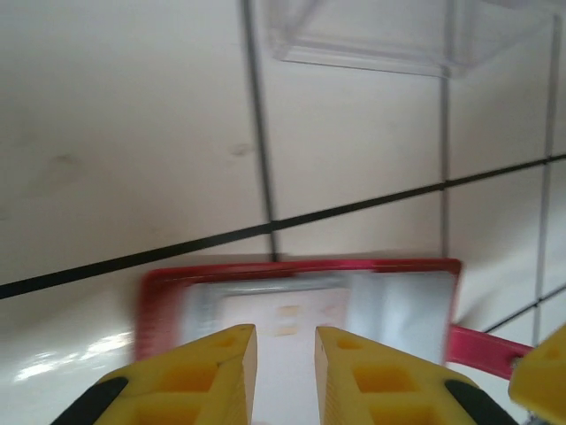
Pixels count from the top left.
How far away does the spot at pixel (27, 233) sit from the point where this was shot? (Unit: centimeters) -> 9.7cm.
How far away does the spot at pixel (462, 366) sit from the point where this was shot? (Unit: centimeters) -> 21.1cm.
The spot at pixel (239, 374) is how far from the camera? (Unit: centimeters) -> 6.5cm.
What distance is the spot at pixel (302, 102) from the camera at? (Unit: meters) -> 0.132m.
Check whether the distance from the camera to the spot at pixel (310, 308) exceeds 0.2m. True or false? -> False.
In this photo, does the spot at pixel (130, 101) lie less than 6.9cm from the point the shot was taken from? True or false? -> False.
